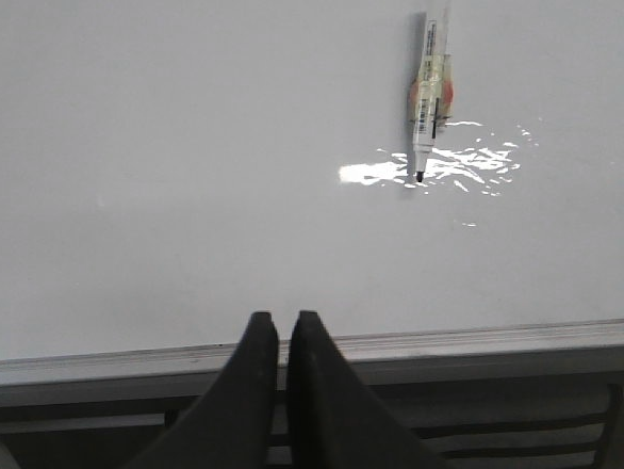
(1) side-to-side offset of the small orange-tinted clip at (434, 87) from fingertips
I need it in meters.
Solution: right 0.106
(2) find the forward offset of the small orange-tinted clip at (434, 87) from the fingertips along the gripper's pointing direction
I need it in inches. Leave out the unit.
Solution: 10.3
